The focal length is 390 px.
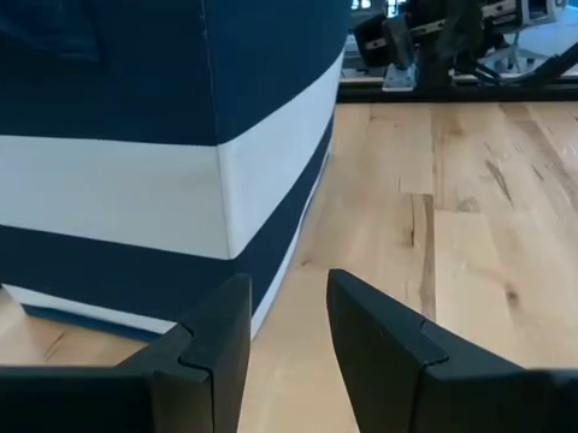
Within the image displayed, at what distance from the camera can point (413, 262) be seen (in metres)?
0.33

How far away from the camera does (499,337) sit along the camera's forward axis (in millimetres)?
264

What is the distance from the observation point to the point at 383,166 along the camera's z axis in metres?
0.48

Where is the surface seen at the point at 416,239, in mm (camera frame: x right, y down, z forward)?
(112, 21, 357)

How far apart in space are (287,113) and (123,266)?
0.13m

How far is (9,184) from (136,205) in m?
0.08

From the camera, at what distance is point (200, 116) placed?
0.499ft

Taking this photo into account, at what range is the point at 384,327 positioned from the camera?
7.2 centimetres

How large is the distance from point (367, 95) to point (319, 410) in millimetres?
581

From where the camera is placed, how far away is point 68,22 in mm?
138

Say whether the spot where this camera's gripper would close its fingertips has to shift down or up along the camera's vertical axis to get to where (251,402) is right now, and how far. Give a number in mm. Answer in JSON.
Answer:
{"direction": "down", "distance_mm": 93}

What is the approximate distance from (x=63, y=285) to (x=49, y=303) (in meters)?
0.04

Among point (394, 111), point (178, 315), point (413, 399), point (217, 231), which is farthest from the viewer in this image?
point (394, 111)

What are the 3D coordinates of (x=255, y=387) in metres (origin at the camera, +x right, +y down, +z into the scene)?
(-0.021, 0.108, 0.242)

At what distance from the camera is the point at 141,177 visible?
179 millimetres

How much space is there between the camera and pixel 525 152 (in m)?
0.48

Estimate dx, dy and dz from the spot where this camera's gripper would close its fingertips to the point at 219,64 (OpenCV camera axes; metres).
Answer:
(-0.027, -0.076, 0.032)

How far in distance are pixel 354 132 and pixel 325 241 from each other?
270mm

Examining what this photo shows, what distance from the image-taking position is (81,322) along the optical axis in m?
0.29

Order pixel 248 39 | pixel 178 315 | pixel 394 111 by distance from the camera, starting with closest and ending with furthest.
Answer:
pixel 248 39
pixel 178 315
pixel 394 111

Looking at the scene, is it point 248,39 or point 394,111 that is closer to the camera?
point 248,39

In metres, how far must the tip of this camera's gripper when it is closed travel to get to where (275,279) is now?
0.18

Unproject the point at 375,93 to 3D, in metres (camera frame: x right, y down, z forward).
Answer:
(0.148, -0.214, 0.690)

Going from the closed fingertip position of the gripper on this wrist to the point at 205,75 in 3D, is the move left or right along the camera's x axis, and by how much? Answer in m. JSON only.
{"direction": "left", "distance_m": 0.032}

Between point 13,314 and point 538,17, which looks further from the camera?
point 538,17

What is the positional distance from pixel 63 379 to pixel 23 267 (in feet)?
0.92

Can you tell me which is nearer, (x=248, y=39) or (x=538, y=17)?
(x=248, y=39)
